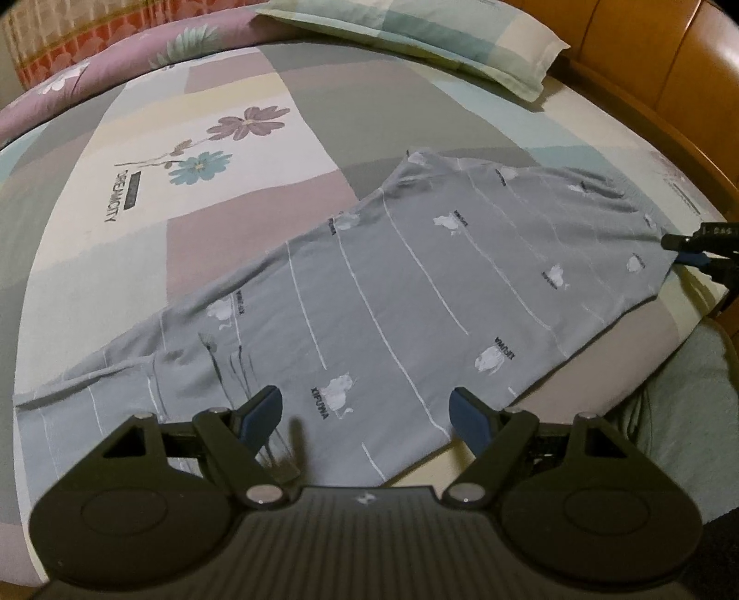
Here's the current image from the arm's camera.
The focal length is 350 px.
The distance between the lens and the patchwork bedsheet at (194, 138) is 36 cm.
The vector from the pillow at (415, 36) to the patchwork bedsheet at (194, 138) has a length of 48 cm.
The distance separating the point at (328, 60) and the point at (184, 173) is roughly 42 cm.
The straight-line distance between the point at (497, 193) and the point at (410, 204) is 9 cm.
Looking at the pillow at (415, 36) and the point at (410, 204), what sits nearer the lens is the point at (410, 204).
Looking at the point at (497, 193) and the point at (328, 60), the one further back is the point at (328, 60).
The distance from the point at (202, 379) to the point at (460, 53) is 66 cm.
